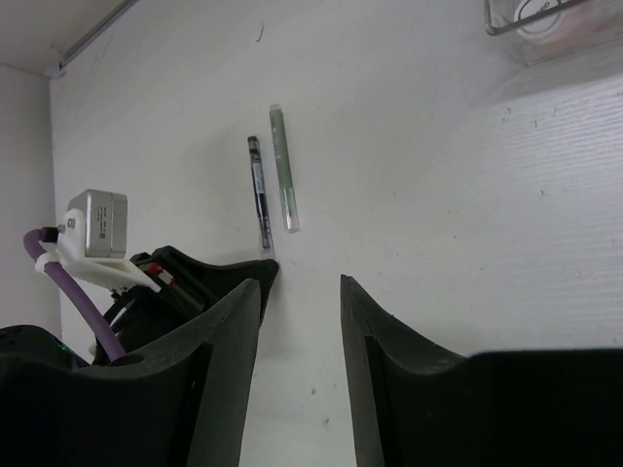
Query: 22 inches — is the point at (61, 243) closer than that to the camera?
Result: Yes.
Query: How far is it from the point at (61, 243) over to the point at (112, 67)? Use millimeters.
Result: 429 millimeters.
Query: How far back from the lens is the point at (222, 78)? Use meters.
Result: 0.412 meters.
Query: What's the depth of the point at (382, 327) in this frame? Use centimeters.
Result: 9.4 centimeters.
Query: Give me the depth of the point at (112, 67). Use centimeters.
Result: 55.2 centimeters.
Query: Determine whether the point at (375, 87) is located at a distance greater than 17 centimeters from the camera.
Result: Yes.
